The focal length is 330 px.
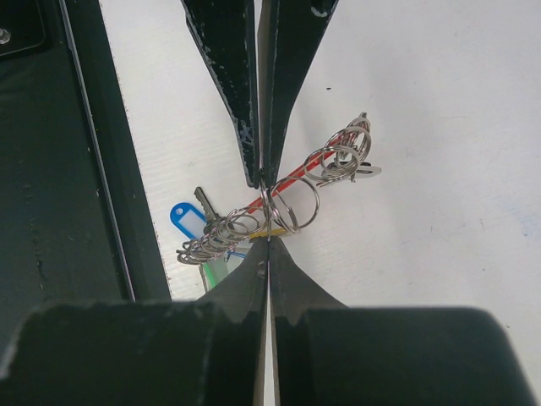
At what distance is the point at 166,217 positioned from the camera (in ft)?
0.909

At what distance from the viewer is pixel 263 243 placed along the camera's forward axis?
13.7 cm

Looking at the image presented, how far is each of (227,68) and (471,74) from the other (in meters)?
0.279

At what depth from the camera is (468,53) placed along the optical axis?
0.958ft

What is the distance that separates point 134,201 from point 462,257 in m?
0.280

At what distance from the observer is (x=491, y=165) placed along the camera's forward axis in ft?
0.921

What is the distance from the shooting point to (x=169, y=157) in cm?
28.2

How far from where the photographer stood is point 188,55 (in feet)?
0.960

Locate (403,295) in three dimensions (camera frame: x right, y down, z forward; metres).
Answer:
(0.108, 0.072, 0.269)

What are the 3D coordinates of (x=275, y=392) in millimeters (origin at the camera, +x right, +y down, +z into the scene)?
(1, 41, 72)

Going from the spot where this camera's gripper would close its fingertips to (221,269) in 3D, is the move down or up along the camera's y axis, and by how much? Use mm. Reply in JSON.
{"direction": "down", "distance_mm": 33}

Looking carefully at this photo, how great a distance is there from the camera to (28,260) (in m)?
0.270

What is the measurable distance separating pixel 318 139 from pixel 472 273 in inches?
6.67

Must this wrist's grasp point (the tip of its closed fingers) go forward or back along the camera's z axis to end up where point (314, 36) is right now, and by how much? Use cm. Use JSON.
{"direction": "back", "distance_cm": 5.4}

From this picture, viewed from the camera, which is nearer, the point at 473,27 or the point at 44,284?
the point at 44,284

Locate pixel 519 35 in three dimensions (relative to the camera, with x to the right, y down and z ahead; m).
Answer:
(0.223, -0.154, 0.294)

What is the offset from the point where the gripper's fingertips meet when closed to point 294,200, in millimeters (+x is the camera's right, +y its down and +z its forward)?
(21, -23, 129)

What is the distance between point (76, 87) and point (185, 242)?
0.170m

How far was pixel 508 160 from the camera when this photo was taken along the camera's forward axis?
281mm

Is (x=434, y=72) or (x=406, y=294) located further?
(x=434, y=72)

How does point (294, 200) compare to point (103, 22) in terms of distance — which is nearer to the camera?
point (294, 200)

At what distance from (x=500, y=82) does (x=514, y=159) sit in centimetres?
7.0

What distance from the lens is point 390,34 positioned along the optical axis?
0.966ft

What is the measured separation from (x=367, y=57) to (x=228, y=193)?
173 mm

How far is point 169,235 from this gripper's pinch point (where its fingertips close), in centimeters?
15.2
